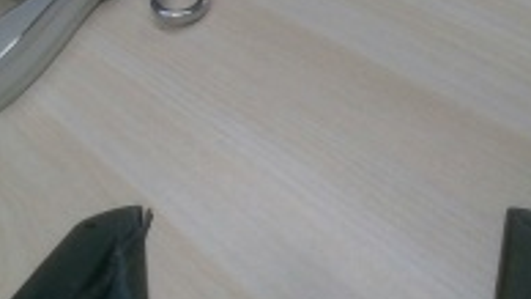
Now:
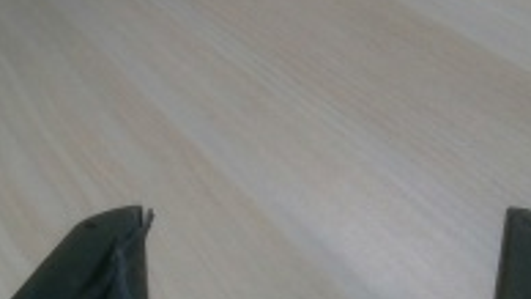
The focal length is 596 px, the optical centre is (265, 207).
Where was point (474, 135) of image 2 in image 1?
[341, 126]
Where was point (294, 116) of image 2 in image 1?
[183, 120]
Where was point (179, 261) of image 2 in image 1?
hidden
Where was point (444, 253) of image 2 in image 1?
[316, 230]
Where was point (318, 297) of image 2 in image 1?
[207, 279]
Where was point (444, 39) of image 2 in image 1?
[315, 44]
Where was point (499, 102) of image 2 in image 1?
[362, 96]
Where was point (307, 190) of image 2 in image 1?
[196, 185]
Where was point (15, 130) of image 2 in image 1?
out of view
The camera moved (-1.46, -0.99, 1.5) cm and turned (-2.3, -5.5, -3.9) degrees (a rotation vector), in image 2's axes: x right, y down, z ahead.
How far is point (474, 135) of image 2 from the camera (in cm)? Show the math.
In image 1: (341, 126)
Lens distortion: small
Corrected for the turn = (341, 126) rotated by (2.3, 5.5, 3.9) degrees = (407, 107)
Disparity in x = 407 - 474 = -67 px
Pixels from centre = 407 - 265 = 142 px
Depth = (focal length * move right - pixels from centre * move ahead) / disparity = (596 * (-1.46) - 142 * 1.5) / (-67) = (-870.16 - 213) / (-67) = -1083.16 / (-67) = 16.2 cm
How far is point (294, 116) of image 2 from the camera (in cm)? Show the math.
In image 1: (183, 120)
Lens distortion: small
Corrected for the turn = (183, 120) rotated by (2.3, 5.5, 3.9) degrees = (247, 93)
Disparity in x = 247 - 294 = -47 px
Pixels from centre = 247 - 265 = -18 px
Depth = (focal length * move right - pixels from centre * move ahead) / disparity = (596 * (-1.46) - (-18) * 1.5) / (-47) = (-870.16 - (-27)) / (-47) = -843.16 / (-47) = 17.9 cm
